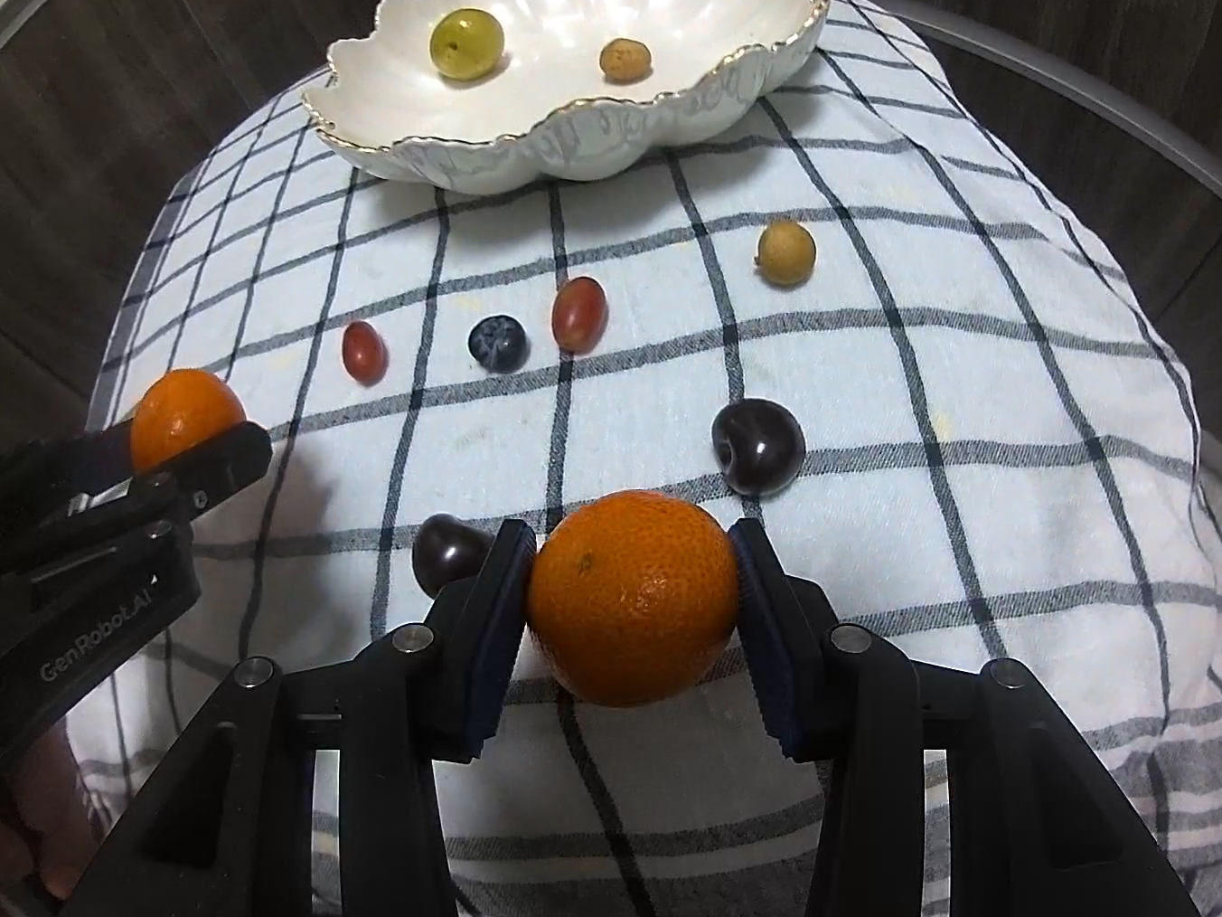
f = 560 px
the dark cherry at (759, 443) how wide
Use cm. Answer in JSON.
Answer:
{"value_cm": 2.5}
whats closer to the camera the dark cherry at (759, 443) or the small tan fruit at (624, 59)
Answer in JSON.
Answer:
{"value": "dark cherry"}
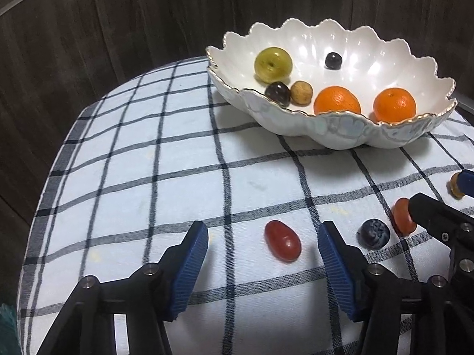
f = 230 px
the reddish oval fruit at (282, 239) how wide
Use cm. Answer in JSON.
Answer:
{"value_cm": 1.9}
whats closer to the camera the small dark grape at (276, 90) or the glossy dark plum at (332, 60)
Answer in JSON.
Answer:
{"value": "small dark grape"}
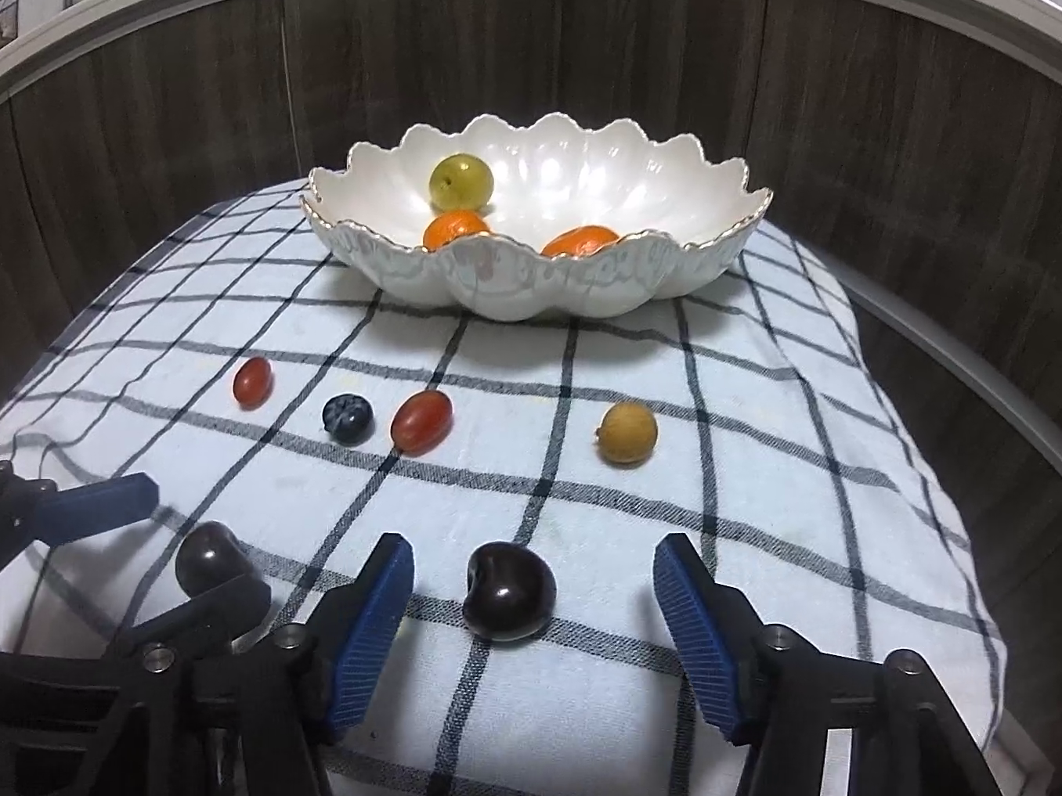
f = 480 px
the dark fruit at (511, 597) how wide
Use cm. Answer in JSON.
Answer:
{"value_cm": 2.4}
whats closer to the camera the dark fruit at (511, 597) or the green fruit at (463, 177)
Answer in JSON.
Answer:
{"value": "dark fruit"}
